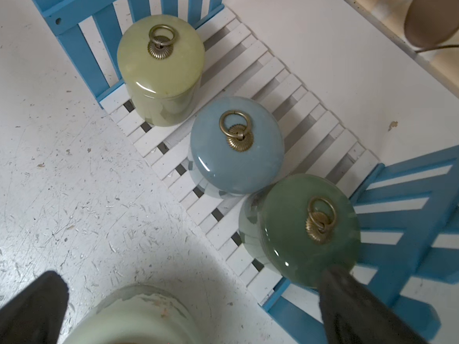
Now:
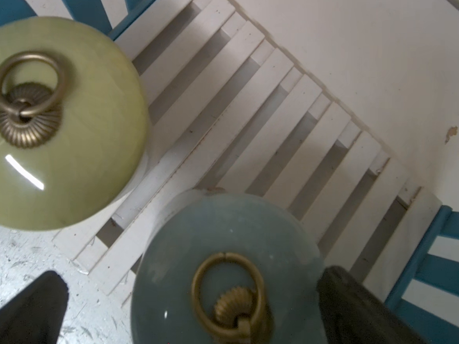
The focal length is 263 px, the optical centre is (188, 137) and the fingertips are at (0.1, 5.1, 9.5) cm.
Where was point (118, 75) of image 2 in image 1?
[195, 41]
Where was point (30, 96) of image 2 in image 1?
[162, 39]
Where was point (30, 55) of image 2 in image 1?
[163, 26]
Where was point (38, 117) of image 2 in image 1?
[165, 47]
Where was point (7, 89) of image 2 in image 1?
[154, 36]
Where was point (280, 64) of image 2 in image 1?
[276, 66]
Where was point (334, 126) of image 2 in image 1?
[308, 105]
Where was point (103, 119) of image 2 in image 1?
[188, 55]
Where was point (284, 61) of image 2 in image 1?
[279, 64]
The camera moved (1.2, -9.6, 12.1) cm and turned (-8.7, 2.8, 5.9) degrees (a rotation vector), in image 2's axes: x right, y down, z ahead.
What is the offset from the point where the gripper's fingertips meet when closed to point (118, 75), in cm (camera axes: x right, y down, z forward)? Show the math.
Match in image 1: (195, 41)
Lens distortion: small, but non-square pixels can throw off triangulation
Estimated depth ≈ 10.1 cm
Right of the camera ≈ -2.7 cm
Down from the camera ≈ -2.2 cm
Offset = (right, down, depth) − fingertips = (-2.7, -2.2, 10.1) − (0.1, 5.1, 9.5) = (-2.8, -7.3, 0.6) cm
Would closing now pinch that exact spot? no
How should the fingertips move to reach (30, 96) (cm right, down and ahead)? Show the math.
Match in image 1: (162, 39)
Lens distortion: small
Without the rotation = (162, 39) rotated by (8.7, -2.8, -5.9) degrees = (134, -6)
Disparity in x = 134 − 30 = 104 px
Pixels from centre = 134 − 188 = -54 px
Depth = (focal length × move right − pixels from centre × move ahead) / disparity = (263 × 1.2 − (-54) × 12.1) / 104 = (315.6 − (-653.4)) / 104 = 969 / 104 = 9.3 cm
Right of the camera = (x − centre x) × depth / focal length = (30 − 188) × 9.3 / 263 = -5.6 cm
Down from the camera = (y − centre y) × depth / focal length = (96 − 137) × 9.3 / 263 = -1.4 cm
Offset = (right, down, depth) − fingertips = (-5.6, -1.4, 9.3) − (0.1, 5.1, 9.5) = (-5.7, -6.5, -0.2) cm
Would closing now pinch that exact spot? no
